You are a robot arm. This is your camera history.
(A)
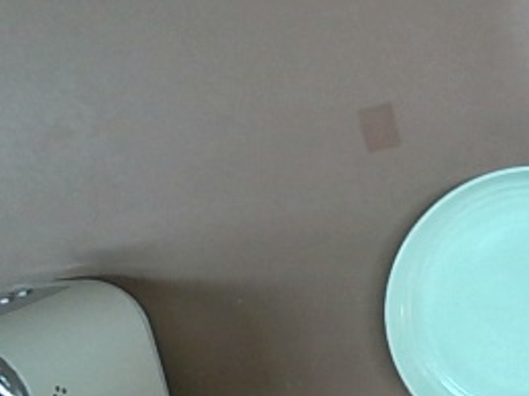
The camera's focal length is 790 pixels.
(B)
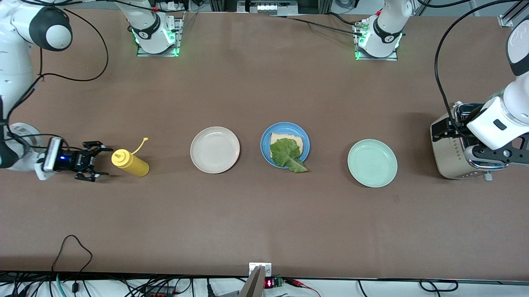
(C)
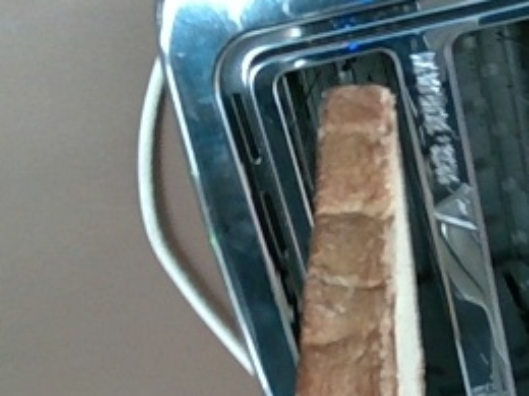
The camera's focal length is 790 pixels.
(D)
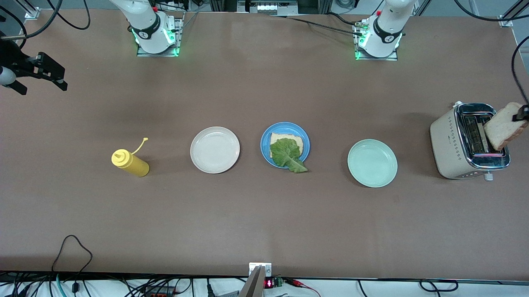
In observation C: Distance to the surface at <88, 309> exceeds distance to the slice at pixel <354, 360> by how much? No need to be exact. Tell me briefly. Just about 33 centimeters.
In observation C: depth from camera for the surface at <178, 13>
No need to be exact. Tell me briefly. 23 centimeters from the camera.
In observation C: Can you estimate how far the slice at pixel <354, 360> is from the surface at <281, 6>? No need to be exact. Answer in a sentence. I'd say 12 centimeters.
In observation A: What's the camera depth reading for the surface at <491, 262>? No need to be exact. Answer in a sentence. I'd estimate 52 centimeters.
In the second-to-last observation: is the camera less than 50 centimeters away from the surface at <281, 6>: yes
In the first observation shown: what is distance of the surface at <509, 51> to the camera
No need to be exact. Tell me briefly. 51 centimeters or so.
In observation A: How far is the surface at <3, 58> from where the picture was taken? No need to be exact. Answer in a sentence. That's 59 centimeters.
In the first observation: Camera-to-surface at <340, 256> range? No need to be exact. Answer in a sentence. The depth is 55 centimeters.
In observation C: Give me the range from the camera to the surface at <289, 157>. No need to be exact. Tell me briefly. Roughly 24 centimeters.
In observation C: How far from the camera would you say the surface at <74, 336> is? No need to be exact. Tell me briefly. 47 centimeters from the camera.
